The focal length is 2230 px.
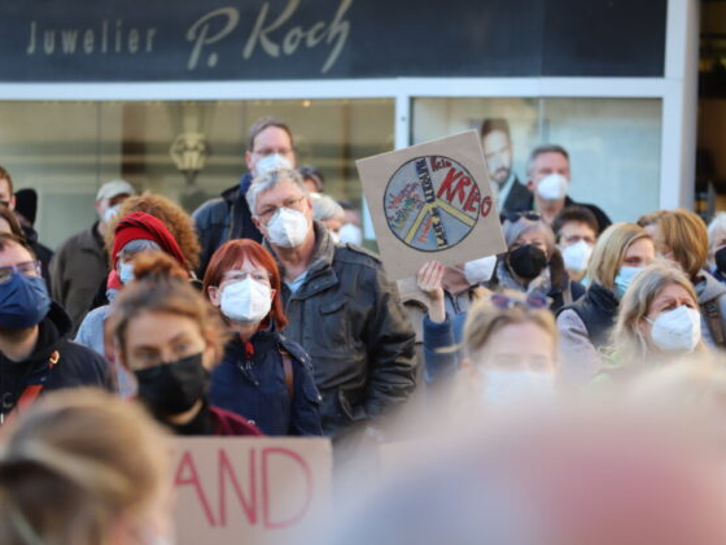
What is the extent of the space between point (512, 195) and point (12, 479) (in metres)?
13.6

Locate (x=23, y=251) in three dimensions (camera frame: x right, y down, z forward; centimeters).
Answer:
(-115, -7, 755)

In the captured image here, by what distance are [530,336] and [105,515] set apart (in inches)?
111

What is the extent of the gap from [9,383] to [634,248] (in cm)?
401

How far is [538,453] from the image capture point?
191cm

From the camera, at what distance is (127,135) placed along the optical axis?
61.1ft

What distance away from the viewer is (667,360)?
823 centimetres

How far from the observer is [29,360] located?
23.2 feet

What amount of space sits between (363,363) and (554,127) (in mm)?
7594

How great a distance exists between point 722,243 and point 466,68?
5.35 m

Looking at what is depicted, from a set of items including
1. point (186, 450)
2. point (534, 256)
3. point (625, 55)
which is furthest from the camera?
point (625, 55)

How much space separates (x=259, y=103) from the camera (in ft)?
58.5

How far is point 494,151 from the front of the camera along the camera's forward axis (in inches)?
672

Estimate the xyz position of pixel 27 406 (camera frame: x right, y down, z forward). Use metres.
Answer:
(-1.05, 0.42, 7.00)

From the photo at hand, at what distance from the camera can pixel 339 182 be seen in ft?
59.4

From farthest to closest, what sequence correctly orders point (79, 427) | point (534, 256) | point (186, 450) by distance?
1. point (534, 256)
2. point (186, 450)
3. point (79, 427)

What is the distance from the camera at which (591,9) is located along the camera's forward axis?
16672 mm

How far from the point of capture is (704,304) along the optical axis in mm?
10399

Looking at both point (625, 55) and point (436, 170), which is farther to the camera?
point (625, 55)

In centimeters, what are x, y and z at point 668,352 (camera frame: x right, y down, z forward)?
(115, 30, 840)

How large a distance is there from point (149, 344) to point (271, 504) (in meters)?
0.72

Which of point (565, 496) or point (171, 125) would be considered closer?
point (565, 496)

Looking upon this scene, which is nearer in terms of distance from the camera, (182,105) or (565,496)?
(565,496)
